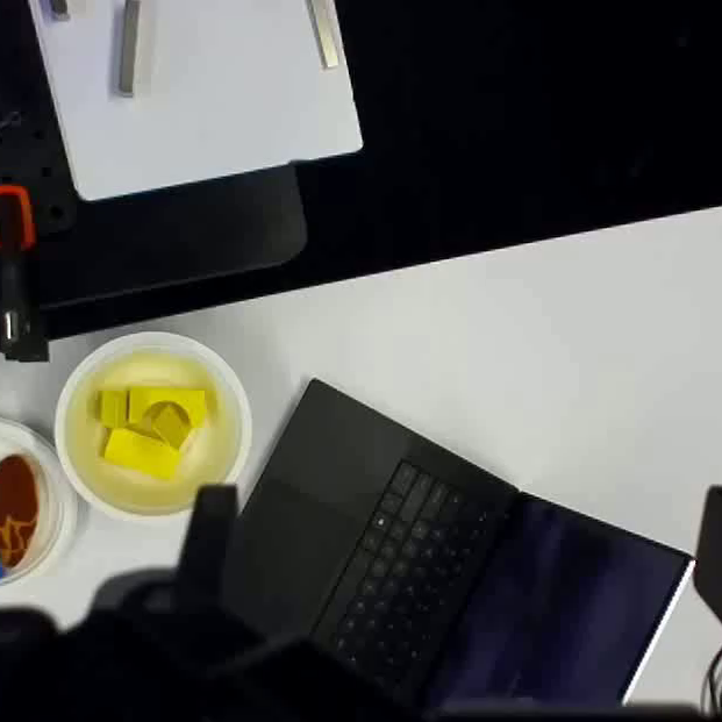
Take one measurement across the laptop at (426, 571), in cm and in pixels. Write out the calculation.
True span ≈ 34.6 cm
Edges: (253, 489), (639, 672)
Span in pixels = √((639 - 253)² + (672 - 489)²) = 427 px
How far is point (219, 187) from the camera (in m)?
0.733
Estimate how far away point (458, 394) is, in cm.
80.4
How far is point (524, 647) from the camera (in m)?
0.716
